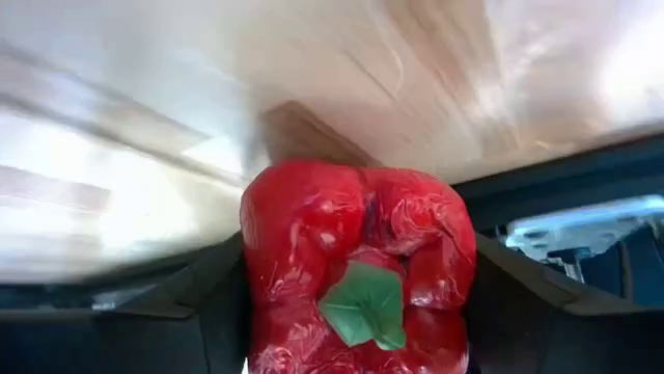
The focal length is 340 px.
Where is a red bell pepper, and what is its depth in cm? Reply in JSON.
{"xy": [357, 271], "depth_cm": 7.7}
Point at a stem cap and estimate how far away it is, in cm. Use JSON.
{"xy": [362, 301], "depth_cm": 7.5}
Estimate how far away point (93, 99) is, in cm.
7.9
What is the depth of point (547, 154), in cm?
12.7
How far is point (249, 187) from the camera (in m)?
0.086
